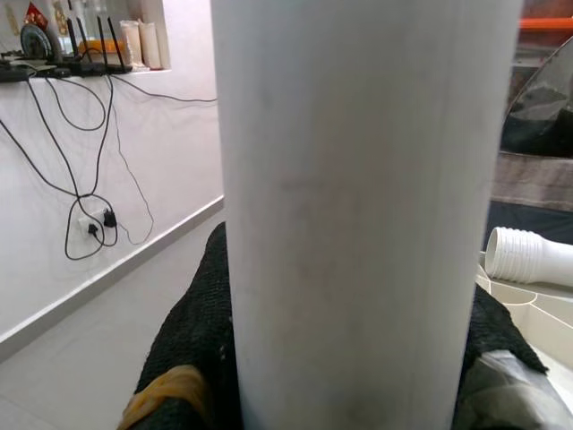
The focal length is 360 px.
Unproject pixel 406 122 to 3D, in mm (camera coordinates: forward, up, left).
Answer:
(48, 12, -15)

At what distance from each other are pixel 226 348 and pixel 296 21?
2.01 inches

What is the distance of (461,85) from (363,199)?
0.065ft

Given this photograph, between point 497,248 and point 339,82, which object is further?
point 497,248

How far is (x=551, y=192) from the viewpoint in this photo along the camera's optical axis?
834 mm

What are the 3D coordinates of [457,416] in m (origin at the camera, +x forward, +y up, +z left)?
(0.065, -0.036, -0.030)

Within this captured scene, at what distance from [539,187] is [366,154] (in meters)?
0.97

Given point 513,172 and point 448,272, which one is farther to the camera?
point 513,172

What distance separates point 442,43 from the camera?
46 mm

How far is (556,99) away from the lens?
0.79m

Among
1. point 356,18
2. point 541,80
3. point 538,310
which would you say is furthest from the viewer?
point 541,80

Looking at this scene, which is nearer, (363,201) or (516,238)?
(363,201)

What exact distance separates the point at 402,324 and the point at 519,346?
0.03 m

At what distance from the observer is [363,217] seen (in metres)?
0.05

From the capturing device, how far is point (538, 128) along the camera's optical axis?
812 millimetres

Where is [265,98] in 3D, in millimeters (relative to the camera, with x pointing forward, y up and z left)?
(50, 16, 3)

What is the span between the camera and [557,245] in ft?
1.06

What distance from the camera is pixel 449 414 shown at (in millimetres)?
64

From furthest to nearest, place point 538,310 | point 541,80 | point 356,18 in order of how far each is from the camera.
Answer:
point 541,80 > point 538,310 > point 356,18

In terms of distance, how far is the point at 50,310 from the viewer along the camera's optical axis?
120.7 cm

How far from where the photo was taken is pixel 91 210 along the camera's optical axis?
49.95 inches

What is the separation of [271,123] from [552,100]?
958 mm
